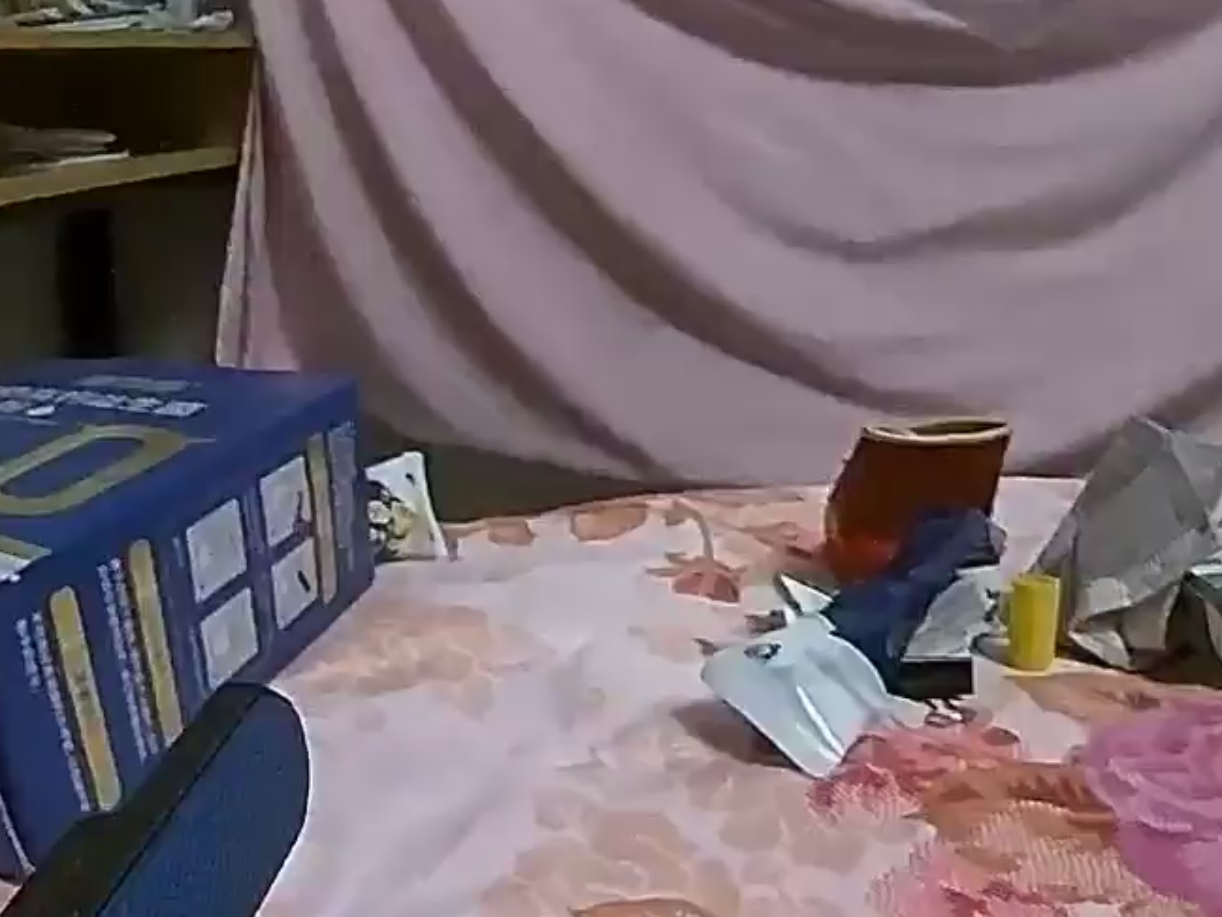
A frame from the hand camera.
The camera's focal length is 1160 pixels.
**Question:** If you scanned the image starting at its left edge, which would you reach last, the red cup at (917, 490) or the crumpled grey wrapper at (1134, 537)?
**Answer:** the crumpled grey wrapper

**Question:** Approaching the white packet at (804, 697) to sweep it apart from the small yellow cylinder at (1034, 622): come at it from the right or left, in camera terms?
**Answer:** right

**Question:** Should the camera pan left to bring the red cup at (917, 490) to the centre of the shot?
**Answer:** no

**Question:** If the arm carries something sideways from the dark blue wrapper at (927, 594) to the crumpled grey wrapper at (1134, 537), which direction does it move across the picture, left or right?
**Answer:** right

